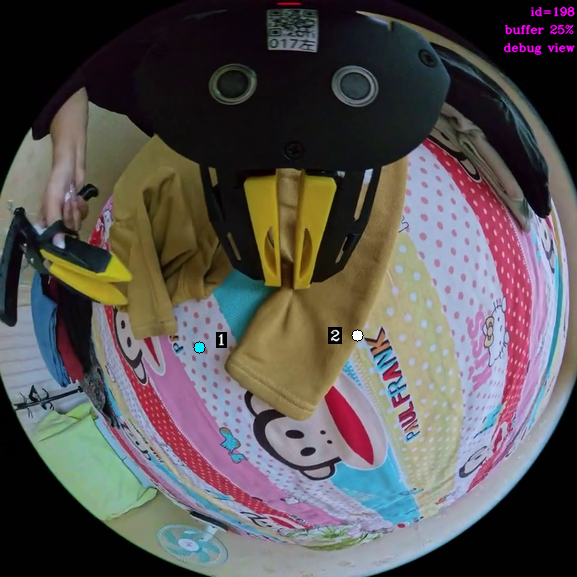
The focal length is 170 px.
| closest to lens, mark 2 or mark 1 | mark 2 |
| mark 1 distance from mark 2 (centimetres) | 18 |
